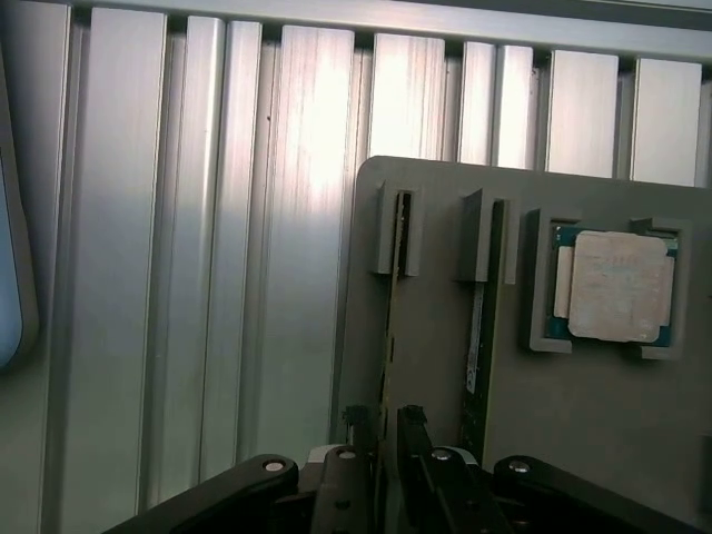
**Question:** Give me the direct distance from the surface at (354, 186) to the surface at (219, 288). Answer in centimeters. Format: JSON
**Answer:** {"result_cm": 7.1}

**Question:** Need depth of the surface at (404, 88) from the camera. Answer in centimeters. Format: JSON
**Answer:** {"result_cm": 18.9}

**Question:** Quick one: depth of the surface at (198, 236) (centimeters)? Format: JSON
**Answer:** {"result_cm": 18.3}

